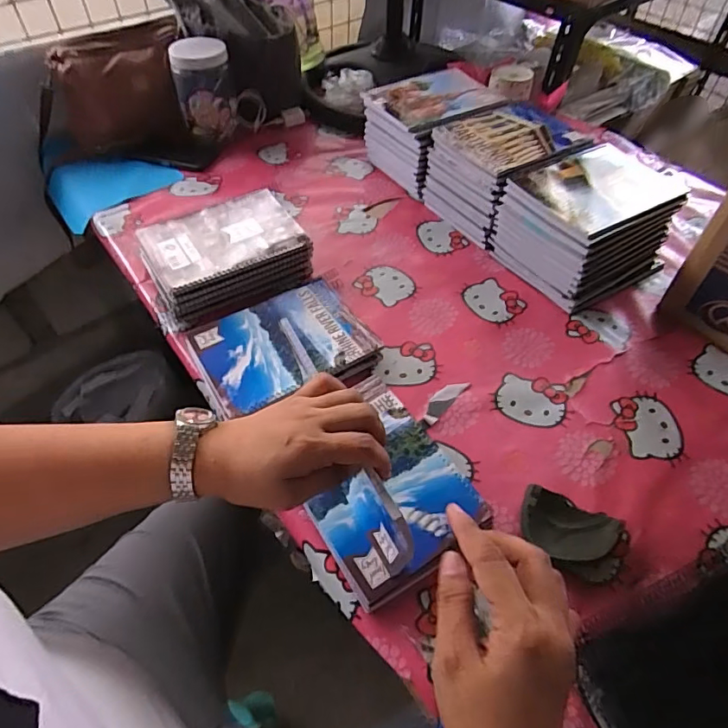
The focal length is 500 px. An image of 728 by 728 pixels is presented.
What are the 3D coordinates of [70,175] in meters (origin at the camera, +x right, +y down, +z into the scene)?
(-0.506, -0.325, 0.865)

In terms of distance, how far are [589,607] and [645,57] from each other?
1.558m

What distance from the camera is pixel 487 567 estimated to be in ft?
0.928

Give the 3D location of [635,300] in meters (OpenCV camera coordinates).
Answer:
(0.382, -0.089, 0.706)

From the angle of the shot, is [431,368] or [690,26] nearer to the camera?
[431,368]

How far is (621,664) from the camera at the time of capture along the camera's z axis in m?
0.425

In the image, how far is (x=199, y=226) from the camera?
0.699 metres

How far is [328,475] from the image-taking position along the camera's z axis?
13.70 inches

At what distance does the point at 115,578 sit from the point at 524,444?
45.5 centimetres

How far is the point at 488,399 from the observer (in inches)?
23.38

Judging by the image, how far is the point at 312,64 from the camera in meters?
1.116

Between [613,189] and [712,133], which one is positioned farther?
[712,133]

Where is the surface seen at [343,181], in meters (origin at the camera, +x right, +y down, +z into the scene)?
(-0.036, -0.323, 0.887)

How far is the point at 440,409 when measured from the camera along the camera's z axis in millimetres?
587

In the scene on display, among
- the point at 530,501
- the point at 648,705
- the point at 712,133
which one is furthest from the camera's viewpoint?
the point at 712,133

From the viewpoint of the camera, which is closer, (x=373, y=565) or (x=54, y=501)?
(x=54, y=501)

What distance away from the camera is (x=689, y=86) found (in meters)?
1.439

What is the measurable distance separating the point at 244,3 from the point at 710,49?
4.666 feet

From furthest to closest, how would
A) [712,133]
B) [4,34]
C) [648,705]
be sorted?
[712,133], [4,34], [648,705]

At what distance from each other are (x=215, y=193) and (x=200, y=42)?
10.41 inches

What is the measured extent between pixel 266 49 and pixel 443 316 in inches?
23.98

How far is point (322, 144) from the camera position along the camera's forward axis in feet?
3.145

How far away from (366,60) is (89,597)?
1.073m
